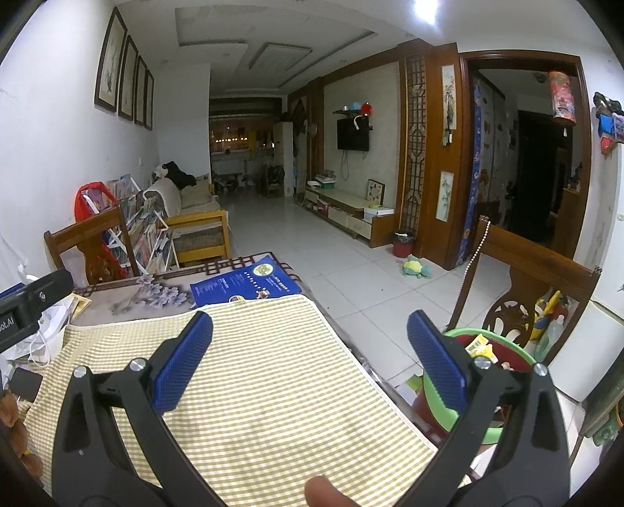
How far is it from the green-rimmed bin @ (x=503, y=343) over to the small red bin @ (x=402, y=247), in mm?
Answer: about 2114 mm
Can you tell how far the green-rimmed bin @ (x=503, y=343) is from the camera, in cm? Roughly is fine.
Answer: about 33 cm
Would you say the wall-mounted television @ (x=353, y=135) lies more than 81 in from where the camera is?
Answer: yep
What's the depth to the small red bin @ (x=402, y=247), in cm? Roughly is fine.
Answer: about 235 cm
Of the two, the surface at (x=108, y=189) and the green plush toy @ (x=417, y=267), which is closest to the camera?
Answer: the surface at (x=108, y=189)
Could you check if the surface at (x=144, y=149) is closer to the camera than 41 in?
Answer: nope
